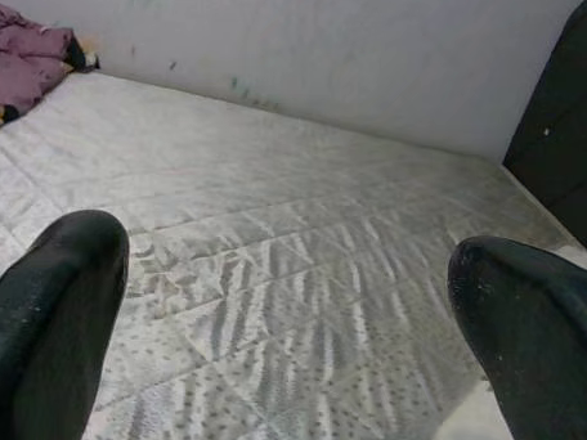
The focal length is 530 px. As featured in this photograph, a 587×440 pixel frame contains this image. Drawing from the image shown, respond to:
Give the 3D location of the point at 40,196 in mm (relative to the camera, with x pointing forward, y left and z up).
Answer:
(818, 407, 38)

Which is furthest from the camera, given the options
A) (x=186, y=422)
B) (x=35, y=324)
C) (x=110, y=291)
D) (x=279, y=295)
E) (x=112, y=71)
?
(x=112, y=71)

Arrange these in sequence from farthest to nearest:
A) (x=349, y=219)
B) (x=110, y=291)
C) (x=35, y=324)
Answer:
(x=349, y=219) → (x=110, y=291) → (x=35, y=324)

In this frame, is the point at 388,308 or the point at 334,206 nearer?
the point at 388,308

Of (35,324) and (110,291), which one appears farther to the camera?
(110,291)

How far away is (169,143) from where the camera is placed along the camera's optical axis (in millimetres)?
1118

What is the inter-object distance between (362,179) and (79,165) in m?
0.610

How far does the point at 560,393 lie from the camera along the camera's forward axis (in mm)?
73

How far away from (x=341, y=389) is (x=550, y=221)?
854 millimetres

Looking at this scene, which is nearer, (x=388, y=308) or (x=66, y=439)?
(x=66, y=439)

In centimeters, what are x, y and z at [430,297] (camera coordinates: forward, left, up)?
(84.3, -21.5, -12.3)

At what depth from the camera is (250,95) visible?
147.9cm

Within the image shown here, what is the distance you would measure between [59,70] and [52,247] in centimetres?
137.8

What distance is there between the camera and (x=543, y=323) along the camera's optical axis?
75 mm

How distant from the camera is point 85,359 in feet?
0.260

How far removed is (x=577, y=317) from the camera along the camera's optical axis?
0.069 metres

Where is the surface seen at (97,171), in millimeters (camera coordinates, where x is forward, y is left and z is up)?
(931, 356, 88)

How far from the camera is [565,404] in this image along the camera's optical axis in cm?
7.3

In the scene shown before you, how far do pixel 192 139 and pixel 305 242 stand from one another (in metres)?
0.431

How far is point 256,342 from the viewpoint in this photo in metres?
0.652

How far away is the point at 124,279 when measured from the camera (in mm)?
104

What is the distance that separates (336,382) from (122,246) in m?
0.565

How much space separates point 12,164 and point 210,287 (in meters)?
0.452
